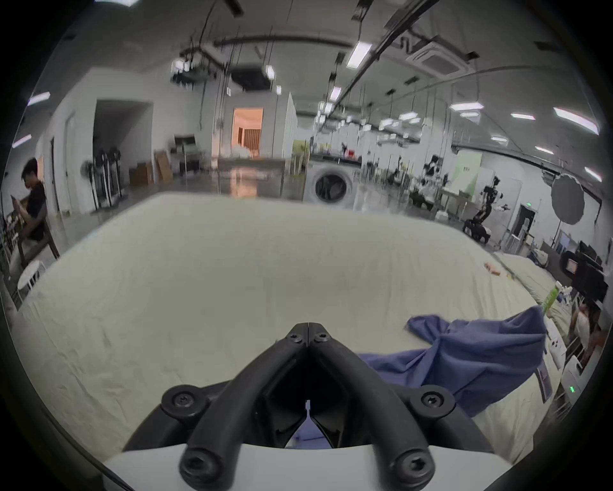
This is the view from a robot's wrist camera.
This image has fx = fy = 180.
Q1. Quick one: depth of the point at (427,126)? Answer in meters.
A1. 4.82 meters or so.

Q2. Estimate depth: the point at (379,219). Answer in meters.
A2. I'd say 0.83 meters.

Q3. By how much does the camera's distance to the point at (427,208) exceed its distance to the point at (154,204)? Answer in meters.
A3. Roughly 3.41 meters.

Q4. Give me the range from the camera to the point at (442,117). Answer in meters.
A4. It's 4.28 meters away.

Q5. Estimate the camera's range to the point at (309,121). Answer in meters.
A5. 6.35 meters, roughly.

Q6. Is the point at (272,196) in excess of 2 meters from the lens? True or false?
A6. true

